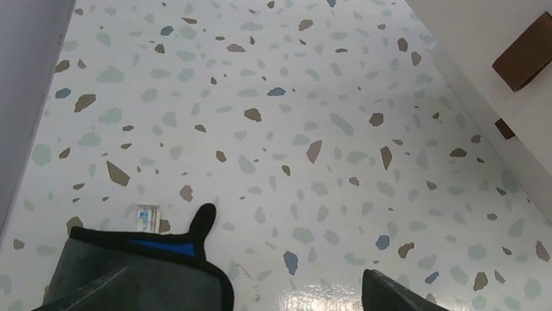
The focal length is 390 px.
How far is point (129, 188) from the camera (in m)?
0.365
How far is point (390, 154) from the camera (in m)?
0.399
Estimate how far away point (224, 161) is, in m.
0.382
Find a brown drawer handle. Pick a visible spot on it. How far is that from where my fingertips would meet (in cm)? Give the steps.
Where the fingertips would meet: pixel (248, 276), depth ≈ 14.8 cm
Brown drawer handle: pixel (544, 39), depth ≈ 19.3 cm
Forward = object depth − fingertip depth = 19.3 − 14.8 = 4.5 cm
Right of the fingertips ≈ 14.6 cm
Down from the fingertips ≈ -11.1 cm
Total distance = √(forward² + right² + down²) = √(4.5² + 14.6² + (-11.1)²) = 18.9 cm
